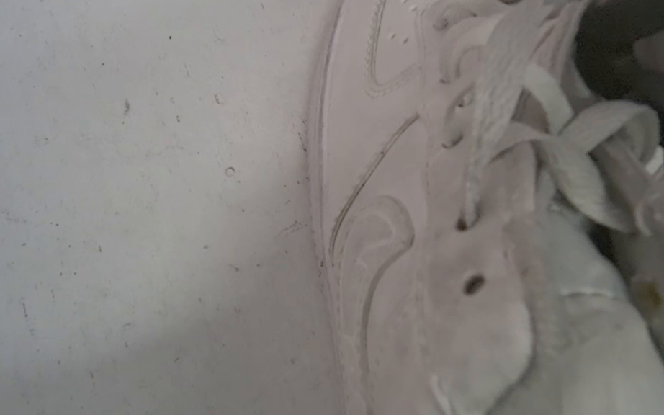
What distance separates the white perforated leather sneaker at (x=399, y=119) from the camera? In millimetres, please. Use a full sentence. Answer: The white perforated leather sneaker at (x=399, y=119) sits 148 mm from the camera.
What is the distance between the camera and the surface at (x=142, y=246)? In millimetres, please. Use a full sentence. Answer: Relative to the camera, the surface at (x=142, y=246) sits at a depth of 180 mm.
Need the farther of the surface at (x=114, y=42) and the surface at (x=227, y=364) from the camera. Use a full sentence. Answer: Of the surface at (x=114, y=42) and the surface at (x=227, y=364), the camera is farther from the surface at (x=114, y=42).
